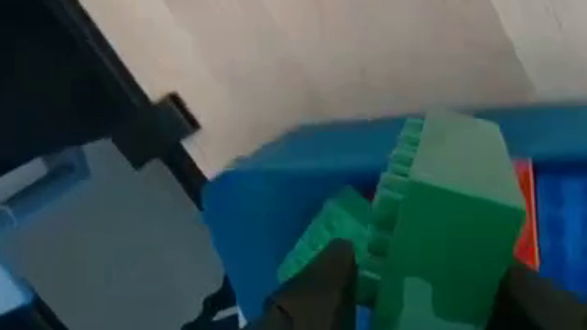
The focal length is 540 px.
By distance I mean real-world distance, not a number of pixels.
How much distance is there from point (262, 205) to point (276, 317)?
0.671 feet

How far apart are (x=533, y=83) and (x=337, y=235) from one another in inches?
4.35

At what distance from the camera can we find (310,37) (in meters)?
0.254

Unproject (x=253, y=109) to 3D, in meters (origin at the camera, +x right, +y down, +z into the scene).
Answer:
(-0.020, -0.029, 0.285)

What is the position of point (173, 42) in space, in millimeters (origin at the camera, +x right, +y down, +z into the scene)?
(-60, -63, 285)

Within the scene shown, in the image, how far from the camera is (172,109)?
11.70 inches

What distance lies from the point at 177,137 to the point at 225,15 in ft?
0.248

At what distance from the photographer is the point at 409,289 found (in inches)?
3.37

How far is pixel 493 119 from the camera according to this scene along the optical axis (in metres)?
0.223

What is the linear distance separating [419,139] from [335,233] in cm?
14.5

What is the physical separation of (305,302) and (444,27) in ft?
0.598

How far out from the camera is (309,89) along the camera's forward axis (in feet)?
0.875

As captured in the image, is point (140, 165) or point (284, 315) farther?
point (140, 165)

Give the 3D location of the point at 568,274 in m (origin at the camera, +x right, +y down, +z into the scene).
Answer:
(0.127, 0.051, 0.232)

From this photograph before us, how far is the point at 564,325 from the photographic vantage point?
2.54 inches

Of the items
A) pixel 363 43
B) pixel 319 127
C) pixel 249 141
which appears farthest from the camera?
pixel 249 141

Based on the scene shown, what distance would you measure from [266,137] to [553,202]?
0.148 meters

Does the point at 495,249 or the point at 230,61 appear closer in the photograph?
the point at 495,249

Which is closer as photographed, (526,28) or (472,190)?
(472,190)

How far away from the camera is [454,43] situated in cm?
22.8

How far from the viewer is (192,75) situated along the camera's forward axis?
0.290 meters

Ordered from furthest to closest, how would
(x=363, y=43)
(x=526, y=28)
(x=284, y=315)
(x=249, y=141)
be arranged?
(x=249, y=141) → (x=363, y=43) → (x=526, y=28) → (x=284, y=315)

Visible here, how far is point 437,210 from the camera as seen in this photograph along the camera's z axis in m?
0.081
